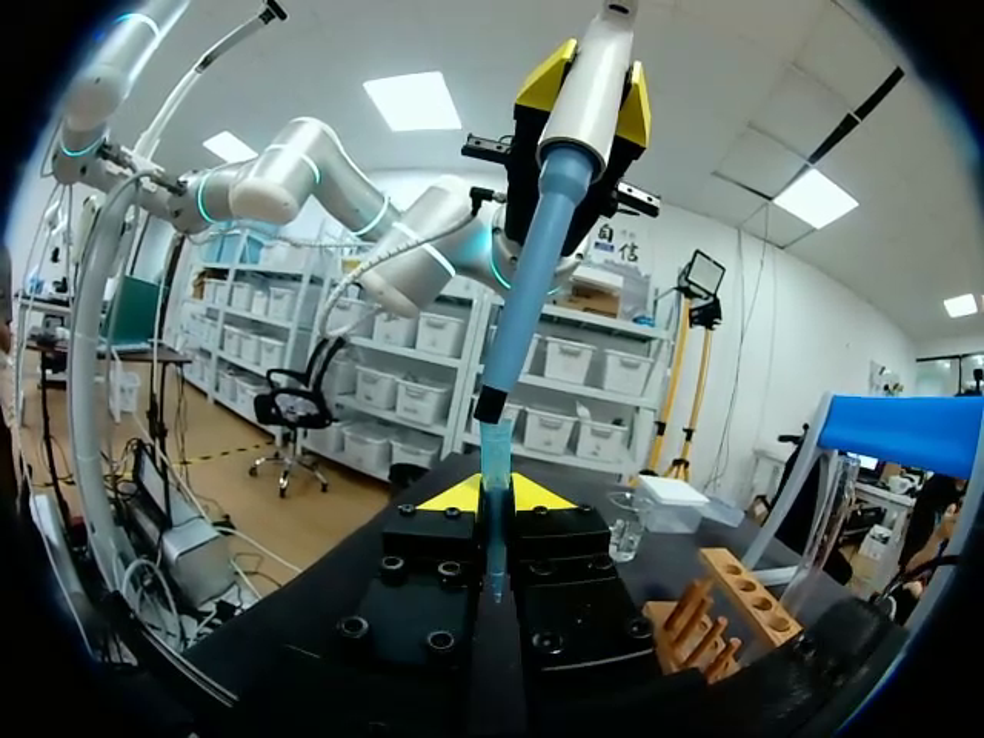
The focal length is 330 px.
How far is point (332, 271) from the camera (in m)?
2.142
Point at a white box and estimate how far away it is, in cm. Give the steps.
Location: (569, 357)
Edges: (545, 356), (589, 365)
Apparent size = sqrt((589 - 545)^2 + (365 - 356)^2) = 45 px
True size ≈ 25.9 cm
Distance from the camera = focal length * true size / apparent size = 330 * 25.9 / 45 = 189.9 cm
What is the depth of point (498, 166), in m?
2.443
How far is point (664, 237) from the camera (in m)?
2.282
